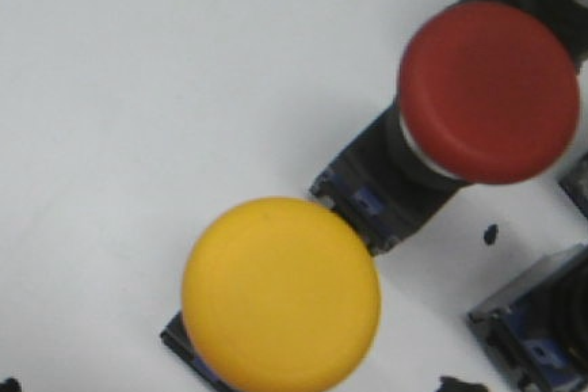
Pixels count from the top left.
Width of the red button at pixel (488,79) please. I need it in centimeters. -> ~3.8cm
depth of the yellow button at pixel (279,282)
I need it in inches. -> ~4.9in
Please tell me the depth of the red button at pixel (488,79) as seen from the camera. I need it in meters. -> ~0.137m
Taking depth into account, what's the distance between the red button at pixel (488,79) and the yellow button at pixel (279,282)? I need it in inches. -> ~2.4in
